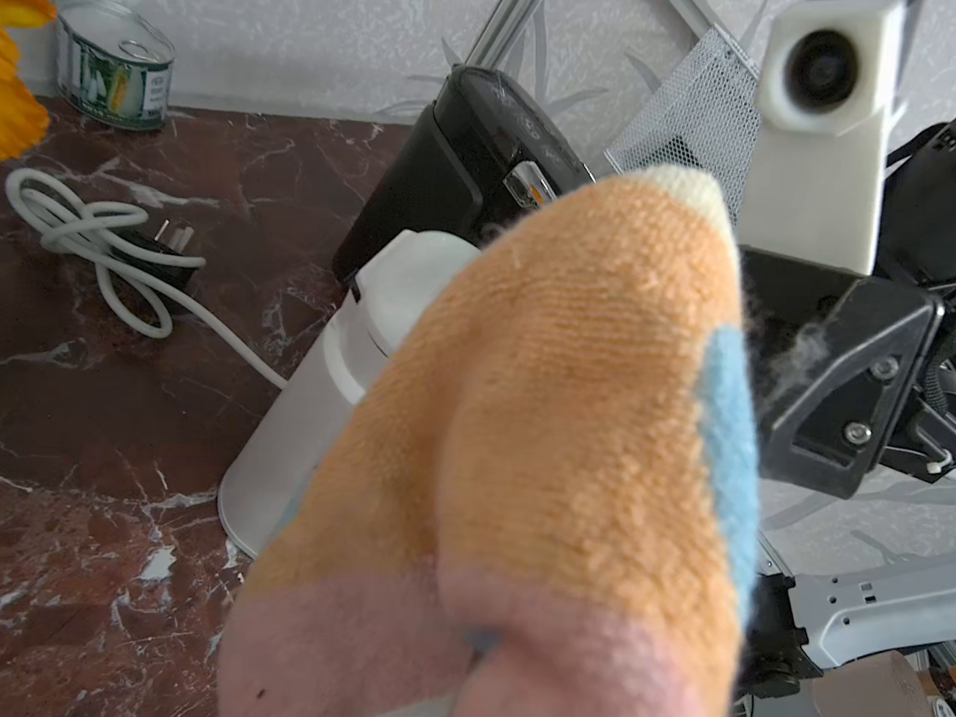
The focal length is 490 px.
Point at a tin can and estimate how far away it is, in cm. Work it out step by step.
Pixel: (114, 53)
Opposite edges: (103, 122), (120, 5)
Size in the image = √((120 - 103)² + (122 - 5)²) = 118 px
Actual size ≈ 9.5 cm
Depth = focal length × actual size / size in the image = 490 × 9.5 / 118 = 39.4 cm
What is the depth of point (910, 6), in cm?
14.1
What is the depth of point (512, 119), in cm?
39.6
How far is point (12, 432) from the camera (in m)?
0.293
